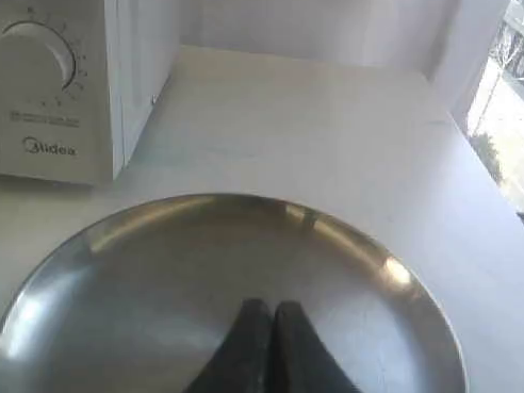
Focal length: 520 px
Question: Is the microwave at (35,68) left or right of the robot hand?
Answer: left

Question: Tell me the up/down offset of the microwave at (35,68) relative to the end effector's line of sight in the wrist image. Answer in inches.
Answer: 1.3 inches up

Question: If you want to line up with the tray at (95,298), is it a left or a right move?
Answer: left

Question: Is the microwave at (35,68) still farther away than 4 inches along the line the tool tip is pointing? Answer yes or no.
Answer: yes

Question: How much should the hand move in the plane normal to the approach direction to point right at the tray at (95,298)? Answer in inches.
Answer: 4.2 inches left; 3.8 inches down

